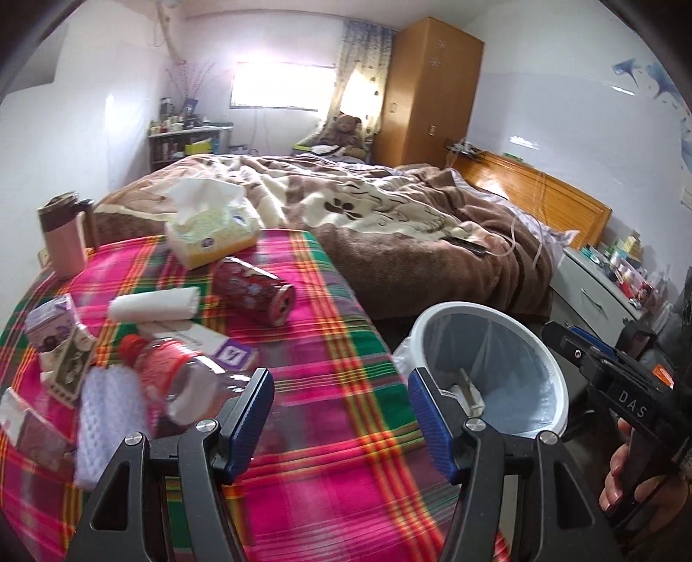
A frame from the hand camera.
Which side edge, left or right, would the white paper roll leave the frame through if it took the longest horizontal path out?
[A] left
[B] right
[B]
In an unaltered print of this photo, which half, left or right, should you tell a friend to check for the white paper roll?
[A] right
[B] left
[B]
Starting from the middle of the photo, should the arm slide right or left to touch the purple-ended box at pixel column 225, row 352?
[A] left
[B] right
[A]
